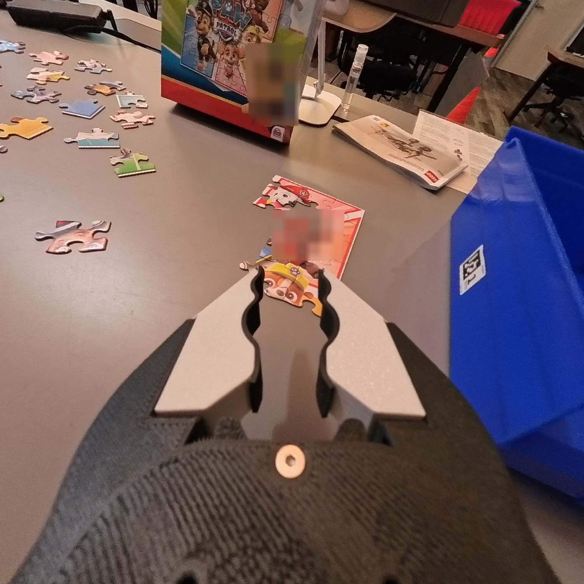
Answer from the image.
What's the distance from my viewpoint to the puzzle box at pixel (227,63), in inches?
11.6 in
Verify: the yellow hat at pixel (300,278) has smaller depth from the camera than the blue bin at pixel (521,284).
no
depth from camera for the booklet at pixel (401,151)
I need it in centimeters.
39.2 cm
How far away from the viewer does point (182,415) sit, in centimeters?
6.2 cm
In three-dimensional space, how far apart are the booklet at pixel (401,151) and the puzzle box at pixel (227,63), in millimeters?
276 mm
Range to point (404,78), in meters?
1.609 m
